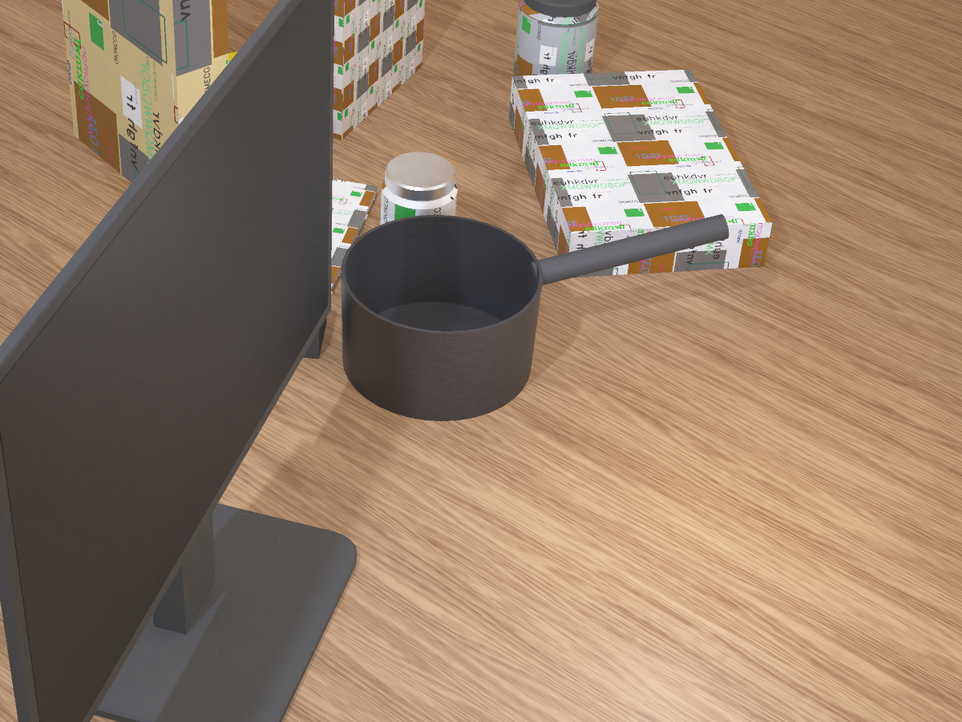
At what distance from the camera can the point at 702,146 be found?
1.80m

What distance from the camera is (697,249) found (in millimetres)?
1705

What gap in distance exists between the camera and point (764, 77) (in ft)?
6.63

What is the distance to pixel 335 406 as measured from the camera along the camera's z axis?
1.54 metres

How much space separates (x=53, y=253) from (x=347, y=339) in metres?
0.33

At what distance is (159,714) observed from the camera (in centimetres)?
125.3

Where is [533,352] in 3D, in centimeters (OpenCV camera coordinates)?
(4.6, -0.7, 160.9)

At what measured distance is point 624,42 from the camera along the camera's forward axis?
206.3cm

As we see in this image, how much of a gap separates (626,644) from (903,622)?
215 millimetres

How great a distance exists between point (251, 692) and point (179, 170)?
399 mm

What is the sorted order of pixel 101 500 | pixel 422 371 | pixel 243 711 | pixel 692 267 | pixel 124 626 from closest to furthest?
pixel 101 500, pixel 124 626, pixel 243 711, pixel 422 371, pixel 692 267

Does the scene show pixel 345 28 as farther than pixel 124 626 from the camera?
Yes

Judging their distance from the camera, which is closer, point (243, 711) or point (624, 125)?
point (243, 711)

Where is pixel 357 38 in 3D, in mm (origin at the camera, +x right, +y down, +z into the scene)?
(-124, -322, 1820)

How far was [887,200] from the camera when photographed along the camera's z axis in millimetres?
1839

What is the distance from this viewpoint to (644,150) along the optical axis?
5.859 ft

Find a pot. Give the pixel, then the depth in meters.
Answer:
(462, 294), 1.644 meters

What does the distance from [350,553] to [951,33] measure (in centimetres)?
111.9
